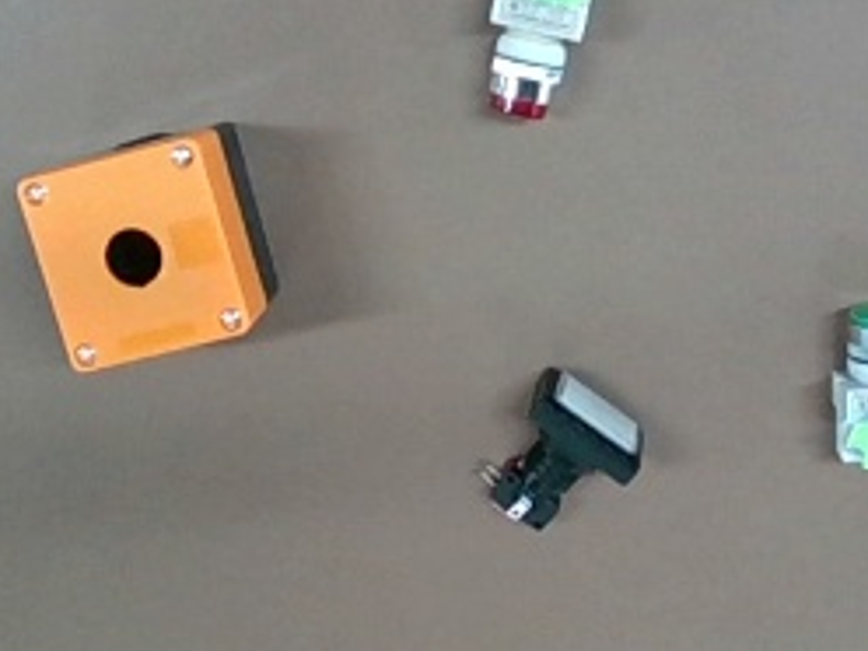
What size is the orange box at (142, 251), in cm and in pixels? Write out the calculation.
Real span ≈ 8.0 cm
Endpoints: (47, 279), (256, 220)
Apparent span = √((256 - 47)² + (279 - 220)²) = 217 px
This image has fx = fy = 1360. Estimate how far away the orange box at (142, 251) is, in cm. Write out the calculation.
Distance = focal length · real span / apparent span = 1360 · 8.0 / 217 = 50.1 cm
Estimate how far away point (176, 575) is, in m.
0.596
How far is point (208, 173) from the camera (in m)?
0.502
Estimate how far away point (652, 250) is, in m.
0.567
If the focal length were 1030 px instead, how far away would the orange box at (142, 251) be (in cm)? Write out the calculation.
Distance = focal length · real span / apparent span = 1030 · 8.0 / 217 = 38.0 cm
